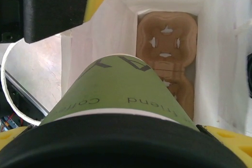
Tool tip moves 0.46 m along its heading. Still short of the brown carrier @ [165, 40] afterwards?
no
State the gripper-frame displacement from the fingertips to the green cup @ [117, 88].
Travel 0.002 m right, 0.028 m up and 0.000 m forward.
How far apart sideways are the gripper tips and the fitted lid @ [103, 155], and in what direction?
Probably 0.003 m left.
